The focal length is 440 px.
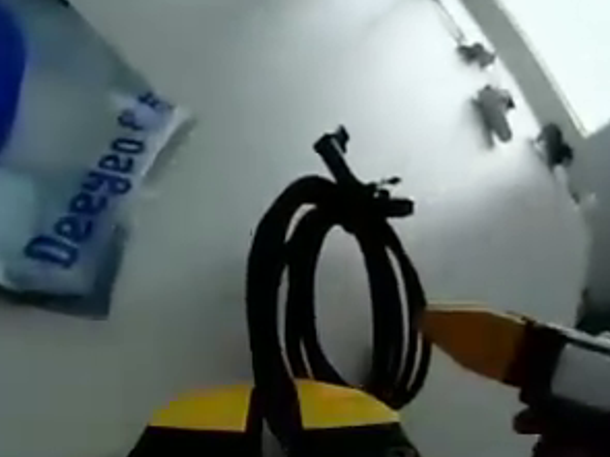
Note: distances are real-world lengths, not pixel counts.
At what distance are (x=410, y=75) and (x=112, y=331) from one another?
0.432m

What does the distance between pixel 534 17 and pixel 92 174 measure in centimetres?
228.9

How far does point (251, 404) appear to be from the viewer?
0.099 meters

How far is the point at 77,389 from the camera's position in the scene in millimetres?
109

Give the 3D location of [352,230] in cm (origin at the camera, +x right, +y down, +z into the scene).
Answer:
(2.0, 0.1, 18.2)

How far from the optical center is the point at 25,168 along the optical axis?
0.381 ft

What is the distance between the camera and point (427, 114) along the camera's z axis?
436 mm

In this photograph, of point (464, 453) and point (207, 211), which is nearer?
point (207, 211)

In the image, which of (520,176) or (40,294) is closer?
(40,294)

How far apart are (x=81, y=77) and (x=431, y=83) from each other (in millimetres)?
460

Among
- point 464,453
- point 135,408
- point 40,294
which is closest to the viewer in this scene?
point 40,294

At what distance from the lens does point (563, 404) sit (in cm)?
13.8

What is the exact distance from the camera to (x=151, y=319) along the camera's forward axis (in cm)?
13.6

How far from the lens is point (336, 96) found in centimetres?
30.1

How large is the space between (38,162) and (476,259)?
34.3 centimetres

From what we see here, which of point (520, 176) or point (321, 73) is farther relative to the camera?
point (520, 176)

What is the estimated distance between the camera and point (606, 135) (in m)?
1.649

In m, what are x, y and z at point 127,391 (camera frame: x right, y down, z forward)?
(-0.053, 0.051, 0.120)

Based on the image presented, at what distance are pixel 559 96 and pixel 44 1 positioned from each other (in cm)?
214.1

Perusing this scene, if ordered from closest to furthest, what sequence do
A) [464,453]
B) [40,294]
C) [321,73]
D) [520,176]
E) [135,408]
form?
[40,294]
[135,408]
[464,453]
[321,73]
[520,176]

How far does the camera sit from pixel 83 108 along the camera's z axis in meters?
0.140

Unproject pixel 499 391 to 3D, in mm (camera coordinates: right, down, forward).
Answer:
(153, 128, 303)

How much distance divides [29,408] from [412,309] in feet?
0.511
